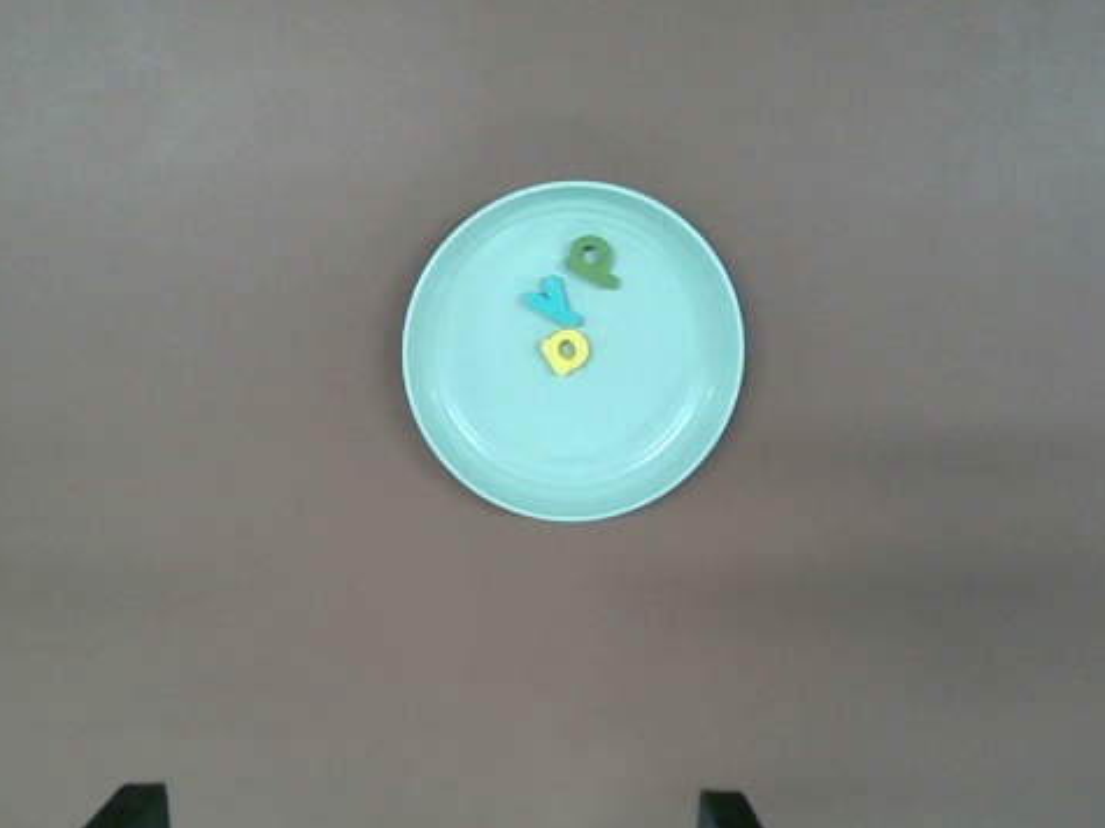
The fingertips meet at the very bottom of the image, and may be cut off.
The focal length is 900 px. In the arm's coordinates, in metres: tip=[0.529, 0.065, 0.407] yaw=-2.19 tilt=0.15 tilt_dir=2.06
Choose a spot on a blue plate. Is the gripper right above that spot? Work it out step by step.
Blue plate: pixel (550, 438)
Going straight down, the gripper lands at: (520, 416)
Offset right in the image ≈ 0.018 m
Offset up in the image ≈ -0.014 m
Image right, in the arm's axes = (cos(yaw), sin(yaw)) = (cos(-2.19), sin(-2.19)) = (-0.580, -0.814)
Image up, in the arm's axes = (-sin(yaw), cos(yaw)) = (0.814, -0.580)
Move = offset right × image right + offset up × image up = 0.018 × (-0.580, -0.814) + (-0.014) × (0.814, -0.580) = (-0.022, -0.007) m
Goal = tip + move = (0.529, 0.065) + (-0.022, -0.007) = (0.507, 0.058) m
Distance to move = √((-0.022)² + (-0.007)²) = 0.023 m
Lined up (within 0.02 m)? 0.023 ≥ 0.02, so no
